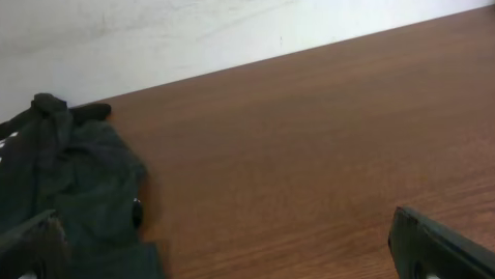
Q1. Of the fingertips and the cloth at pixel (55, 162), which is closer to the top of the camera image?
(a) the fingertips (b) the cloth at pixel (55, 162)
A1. b

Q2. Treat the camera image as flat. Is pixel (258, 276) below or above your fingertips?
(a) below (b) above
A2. a

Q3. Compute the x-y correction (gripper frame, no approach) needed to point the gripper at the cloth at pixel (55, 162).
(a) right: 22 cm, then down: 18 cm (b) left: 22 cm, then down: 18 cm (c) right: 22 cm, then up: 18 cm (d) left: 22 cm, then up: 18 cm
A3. b

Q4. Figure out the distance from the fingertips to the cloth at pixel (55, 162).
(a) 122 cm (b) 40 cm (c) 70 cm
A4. b

